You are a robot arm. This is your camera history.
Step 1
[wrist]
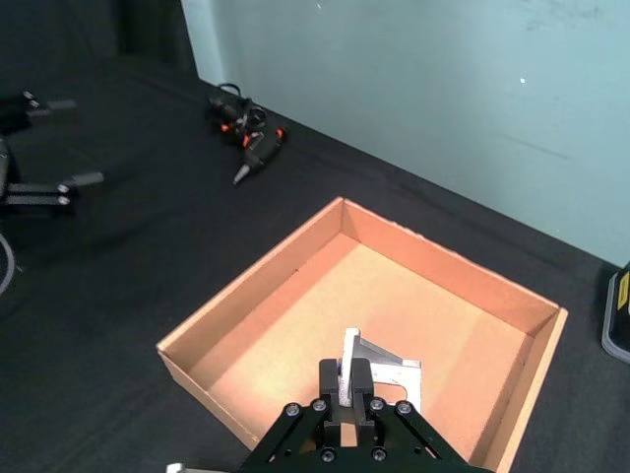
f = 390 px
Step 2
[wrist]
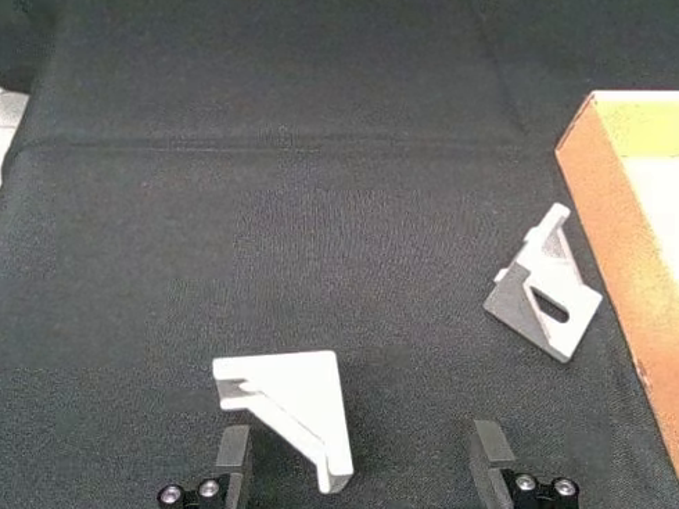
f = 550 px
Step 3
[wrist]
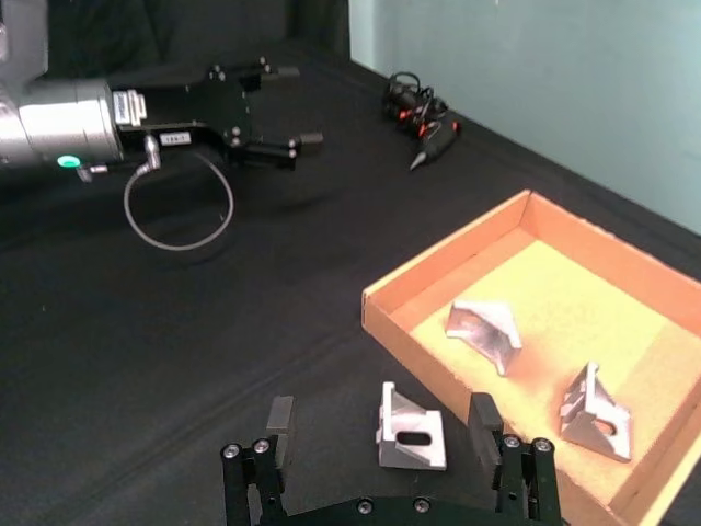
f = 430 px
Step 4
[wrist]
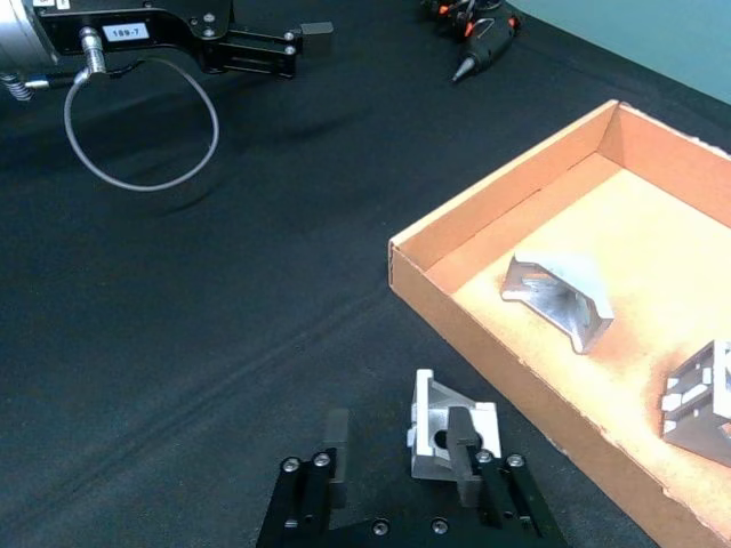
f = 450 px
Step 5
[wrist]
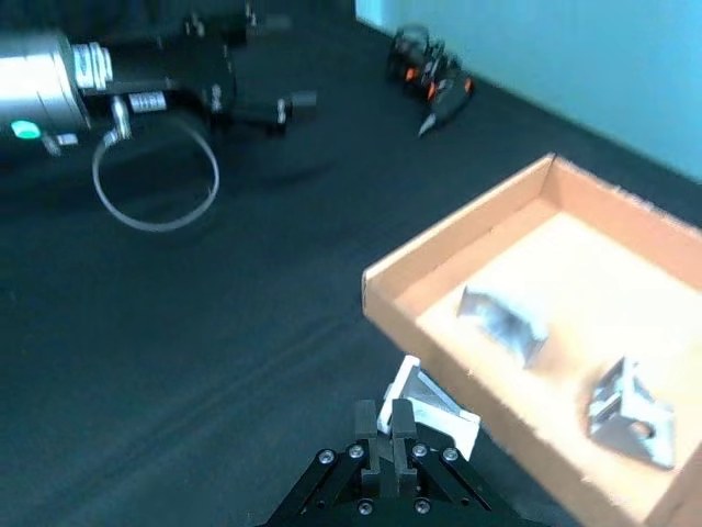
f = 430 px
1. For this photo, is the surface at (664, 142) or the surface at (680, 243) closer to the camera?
The surface at (680, 243).
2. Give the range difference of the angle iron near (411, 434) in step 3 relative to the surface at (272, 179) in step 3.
-0.200 meters.
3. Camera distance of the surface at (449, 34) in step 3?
0.879 meters.
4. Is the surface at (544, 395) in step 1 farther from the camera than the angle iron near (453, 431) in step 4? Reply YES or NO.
YES.
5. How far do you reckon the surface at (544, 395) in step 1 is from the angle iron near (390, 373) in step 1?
0.182 meters.
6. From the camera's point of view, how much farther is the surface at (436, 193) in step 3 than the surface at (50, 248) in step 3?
0.079 meters.
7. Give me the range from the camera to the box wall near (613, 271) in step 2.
0.238 meters.
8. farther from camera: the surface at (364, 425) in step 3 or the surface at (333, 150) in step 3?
The surface at (333, 150) in step 3.
